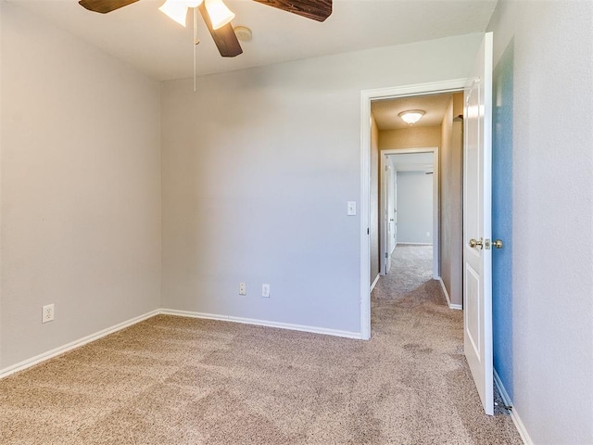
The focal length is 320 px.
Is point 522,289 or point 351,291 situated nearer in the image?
point 522,289

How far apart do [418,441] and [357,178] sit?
1.79m

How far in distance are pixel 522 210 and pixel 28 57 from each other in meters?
3.10

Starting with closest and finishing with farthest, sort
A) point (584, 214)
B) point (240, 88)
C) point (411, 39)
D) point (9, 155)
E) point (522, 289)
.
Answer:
point (584, 214)
point (522, 289)
point (9, 155)
point (411, 39)
point (240, 88)

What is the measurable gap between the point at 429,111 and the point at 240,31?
9.41ft

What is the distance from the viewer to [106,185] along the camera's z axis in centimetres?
268

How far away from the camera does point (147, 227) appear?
3105mm

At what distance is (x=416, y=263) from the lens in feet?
20.8

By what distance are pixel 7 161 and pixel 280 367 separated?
2.19 meters

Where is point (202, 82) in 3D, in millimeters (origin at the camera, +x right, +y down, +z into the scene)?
(-912, -1352, 3072)

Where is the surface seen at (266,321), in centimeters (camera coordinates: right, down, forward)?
(-28, 91, 291)

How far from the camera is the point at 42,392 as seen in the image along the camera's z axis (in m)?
1.81

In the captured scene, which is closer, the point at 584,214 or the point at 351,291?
the point at 584,214

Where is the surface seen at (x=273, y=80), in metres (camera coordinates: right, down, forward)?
(-0.20, -1.27, 2.83)

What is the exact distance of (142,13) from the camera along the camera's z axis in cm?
211

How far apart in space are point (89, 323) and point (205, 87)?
231 cm

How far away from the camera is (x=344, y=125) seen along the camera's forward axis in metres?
2.63

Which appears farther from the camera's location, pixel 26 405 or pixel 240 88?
pixel 240 88

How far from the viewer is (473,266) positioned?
6.34 feet

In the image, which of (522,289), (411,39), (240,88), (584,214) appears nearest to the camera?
(584,214)

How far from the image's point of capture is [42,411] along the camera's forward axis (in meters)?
1.63

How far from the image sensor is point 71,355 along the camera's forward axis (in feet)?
7.51

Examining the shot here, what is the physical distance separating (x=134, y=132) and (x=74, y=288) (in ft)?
4.77
